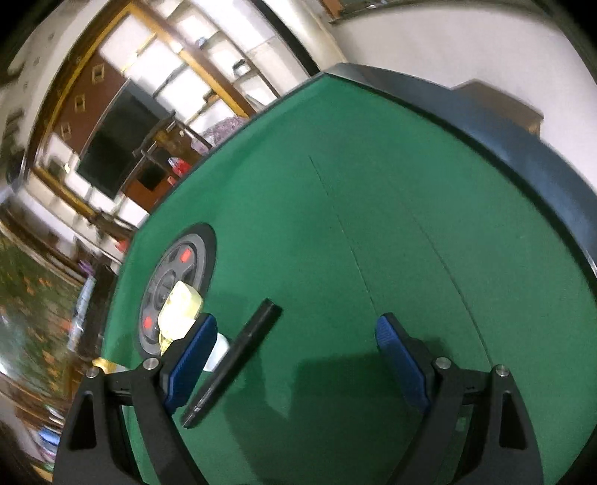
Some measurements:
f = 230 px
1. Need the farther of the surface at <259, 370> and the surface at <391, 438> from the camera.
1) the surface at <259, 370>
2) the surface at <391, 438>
1)
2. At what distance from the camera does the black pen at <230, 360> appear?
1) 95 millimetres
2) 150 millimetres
2)
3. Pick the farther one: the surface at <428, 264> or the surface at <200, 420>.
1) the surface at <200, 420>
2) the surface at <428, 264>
1)
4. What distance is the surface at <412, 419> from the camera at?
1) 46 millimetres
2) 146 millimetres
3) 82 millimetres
3)
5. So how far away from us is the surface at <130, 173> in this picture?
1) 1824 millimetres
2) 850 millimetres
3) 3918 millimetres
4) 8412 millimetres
1)
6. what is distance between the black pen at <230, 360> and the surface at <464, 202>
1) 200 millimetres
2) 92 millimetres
1)
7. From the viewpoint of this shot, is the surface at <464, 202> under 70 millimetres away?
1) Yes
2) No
2)
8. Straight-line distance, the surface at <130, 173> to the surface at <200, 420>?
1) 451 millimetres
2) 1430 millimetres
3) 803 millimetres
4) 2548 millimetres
4)
